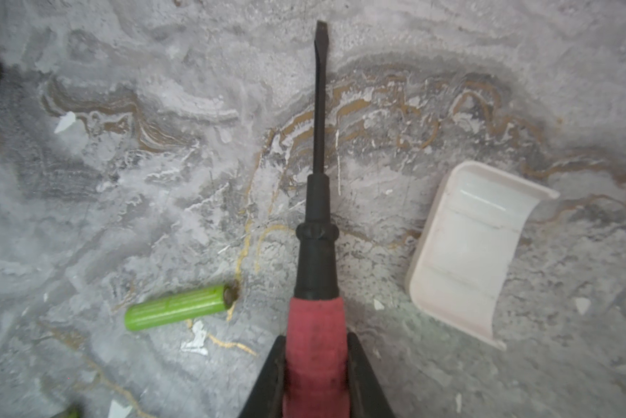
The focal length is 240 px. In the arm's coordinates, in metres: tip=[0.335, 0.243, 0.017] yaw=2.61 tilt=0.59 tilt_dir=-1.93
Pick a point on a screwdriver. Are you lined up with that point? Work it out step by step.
Screwdriver: pixel (317, 260)
Going straight down, the gripper lands at: (311, 347)
Offset right in the picture ≈ 0.004 m
Offset up in the picture ≈ 0.033 m
Picture right, in the arm's axes = (cos(yaw), sin(yaw)) = (cos(2.61), sin(2.61)) = (-0.862, 0.507)
Picture up, in the arm's axes = (-sin(yaw), cos(yaw)) = (-0.507, -0.862)
Move = offset right × picture right + offset up × picture up = 0.004 × (-0.862, 0.507) + 0.033 × (-0.507, -0.862) = (-0.020, -0.026) m
New position = tip + move = (0.335, 0.243) + (-0.020, -0.026) = (0.315, 0.217) m
Length of the move = √((-0.020)² + (-0.026)²) = 0.033 m
Lined up (within 0.02 m)? 0.033 ≥ 0.02, so no
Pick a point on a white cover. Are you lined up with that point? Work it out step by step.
White cover: pixel (467, 252)
Going straight down, the gripper lands at: (311, 347)
Offset right in the picture ≈ 0.061 m
Offset up in the picture ≈ 0.035 m
Picture right, in the arm's axes = (cos(yaw), sin(yaw)) = (cos(2.61), sin(2.61)) = (-0.862, 0.507)
Picture up, in the arm's axes = (-sin(yaw), cos(yaw)) = (-0.507, -0.862)
Move = offset right × picture right + offset up × picture up = 0.061 × (-0.862, 0.507) + 0.035 × (-0.507, -0.862) = (-0.070, 0.001) m
New position = tip + move = (0.335, 0.243) + (-0.070, 0.001) = (0.265, 0.244) m
Length of the move = √((-0.070)² + 0.001²) = 0.070 m
Lined up (within 0.02 m)? 0.070 ≥ 0.02, so no
